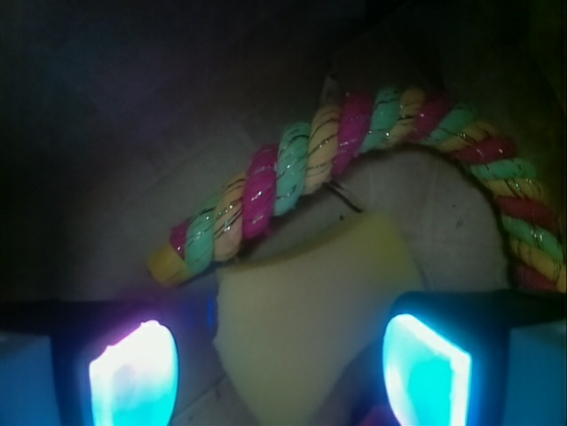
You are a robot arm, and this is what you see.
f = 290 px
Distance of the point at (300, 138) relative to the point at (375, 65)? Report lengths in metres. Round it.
I get 0.05 metres.

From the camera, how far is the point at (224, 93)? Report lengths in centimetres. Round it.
Depth: 9 centimetres.

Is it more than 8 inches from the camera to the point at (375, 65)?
No.

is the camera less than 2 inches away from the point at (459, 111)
No.

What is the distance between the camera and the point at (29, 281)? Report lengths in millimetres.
Approximately 84 millimetres.

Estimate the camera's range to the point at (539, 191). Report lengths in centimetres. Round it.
Close to 9 centimetres.

